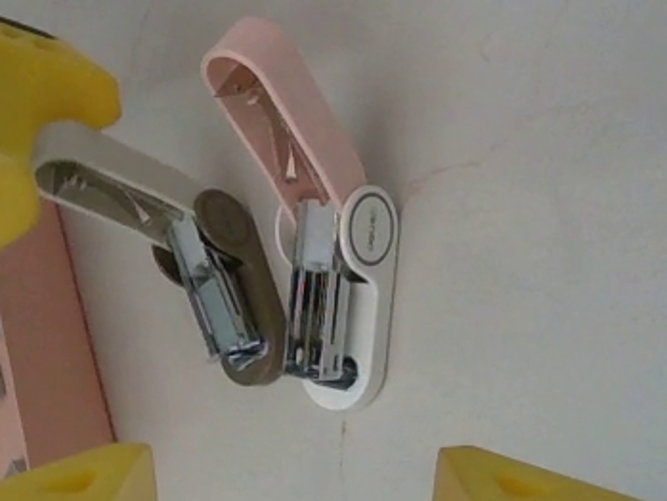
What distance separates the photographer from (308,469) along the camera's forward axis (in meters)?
0.239

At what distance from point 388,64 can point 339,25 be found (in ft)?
0.089

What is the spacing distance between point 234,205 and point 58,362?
10.3cm

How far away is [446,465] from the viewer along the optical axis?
0.089 m

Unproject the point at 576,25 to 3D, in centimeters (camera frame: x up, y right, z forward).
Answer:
(5.9, 6.4, 19.8)

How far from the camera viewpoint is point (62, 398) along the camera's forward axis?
0.944ft

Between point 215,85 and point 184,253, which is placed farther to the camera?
point 184,253

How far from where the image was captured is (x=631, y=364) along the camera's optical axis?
0.182 meters

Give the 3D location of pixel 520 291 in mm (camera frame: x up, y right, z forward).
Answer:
(-10, 49, 201)

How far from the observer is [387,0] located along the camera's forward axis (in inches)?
9.38

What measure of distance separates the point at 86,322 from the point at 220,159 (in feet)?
0.335

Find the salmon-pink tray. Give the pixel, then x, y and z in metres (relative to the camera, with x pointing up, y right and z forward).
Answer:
(60,392), at (-0.055, -0.106, 0.289)

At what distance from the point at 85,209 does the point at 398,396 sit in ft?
0.365

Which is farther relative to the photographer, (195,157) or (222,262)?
(195,157)

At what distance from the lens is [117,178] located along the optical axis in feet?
0.763

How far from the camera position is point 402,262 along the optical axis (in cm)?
22.5

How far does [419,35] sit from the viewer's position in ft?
0.752
